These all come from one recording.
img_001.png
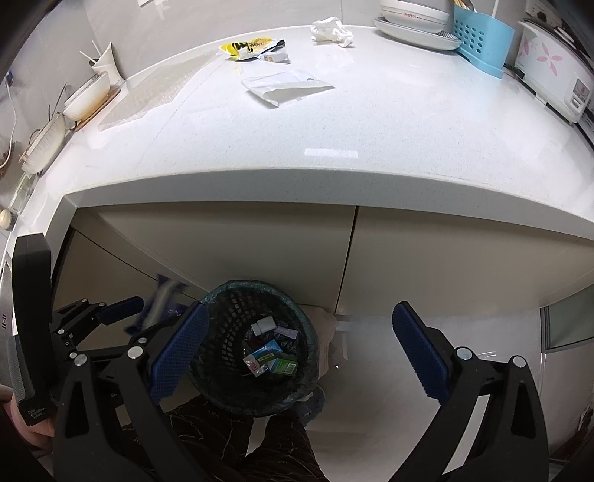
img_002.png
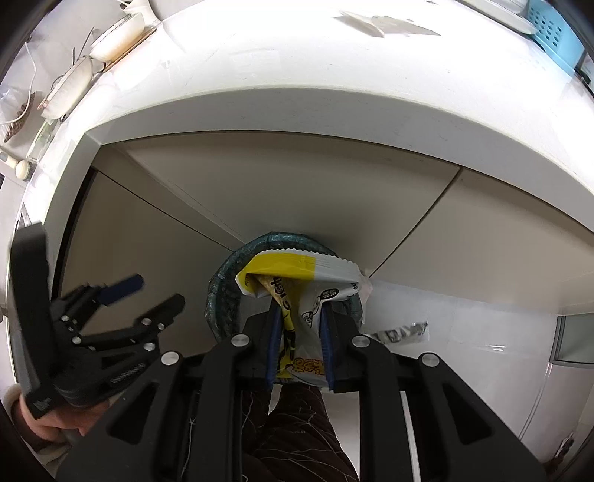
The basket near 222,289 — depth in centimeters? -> 42.9 centimetres
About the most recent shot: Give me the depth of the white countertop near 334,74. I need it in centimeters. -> 9.6 centimetres
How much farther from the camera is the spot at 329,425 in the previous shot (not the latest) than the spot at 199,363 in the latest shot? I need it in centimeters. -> 61.7 centimetres
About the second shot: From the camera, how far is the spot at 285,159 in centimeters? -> 20.6 centimetres
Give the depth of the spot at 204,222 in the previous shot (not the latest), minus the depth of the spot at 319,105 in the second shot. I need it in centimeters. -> 16.2 centimetres
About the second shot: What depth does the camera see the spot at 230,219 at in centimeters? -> 49.7 centimetres
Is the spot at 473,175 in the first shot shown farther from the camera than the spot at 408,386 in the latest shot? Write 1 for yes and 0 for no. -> 1
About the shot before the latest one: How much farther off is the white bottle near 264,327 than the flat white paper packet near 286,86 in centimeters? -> 44.3 centimetres
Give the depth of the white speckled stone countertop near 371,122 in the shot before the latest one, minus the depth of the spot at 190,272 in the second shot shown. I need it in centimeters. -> -35.6 centimetres
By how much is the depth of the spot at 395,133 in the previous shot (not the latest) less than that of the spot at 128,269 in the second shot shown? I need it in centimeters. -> 17.6 centimetres
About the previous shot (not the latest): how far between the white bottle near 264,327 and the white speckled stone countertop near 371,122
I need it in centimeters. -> 59.1 centimetres
